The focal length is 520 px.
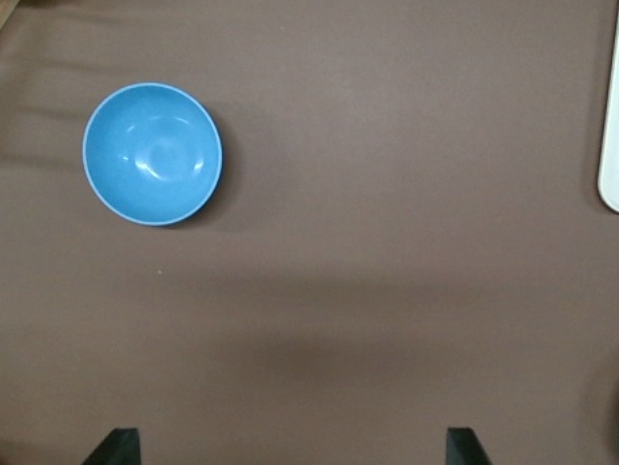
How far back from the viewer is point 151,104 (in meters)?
0.516

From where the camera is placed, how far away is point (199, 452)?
582 millimetres

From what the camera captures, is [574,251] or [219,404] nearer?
[574,251]

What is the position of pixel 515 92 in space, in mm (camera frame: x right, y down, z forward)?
(209, -142, 520)

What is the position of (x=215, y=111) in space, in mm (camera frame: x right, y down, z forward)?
(-96, -125, 540)

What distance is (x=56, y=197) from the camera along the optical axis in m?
0.561

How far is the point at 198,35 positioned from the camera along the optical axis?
53.3 cm

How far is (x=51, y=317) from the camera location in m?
0.576

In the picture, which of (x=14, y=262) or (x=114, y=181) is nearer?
(x=114, y=181)

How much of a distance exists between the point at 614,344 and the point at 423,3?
0.412 meters

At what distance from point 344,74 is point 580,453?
48.8cm

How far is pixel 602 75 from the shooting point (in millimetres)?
513

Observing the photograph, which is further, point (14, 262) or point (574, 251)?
point (14, 262)

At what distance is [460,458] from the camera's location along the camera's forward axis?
0.129 m

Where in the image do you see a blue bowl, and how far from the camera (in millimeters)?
[153, 154], 538 millimeters

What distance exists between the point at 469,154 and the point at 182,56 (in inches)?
12.25

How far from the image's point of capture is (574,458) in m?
0.558

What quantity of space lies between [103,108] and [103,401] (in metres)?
0.321
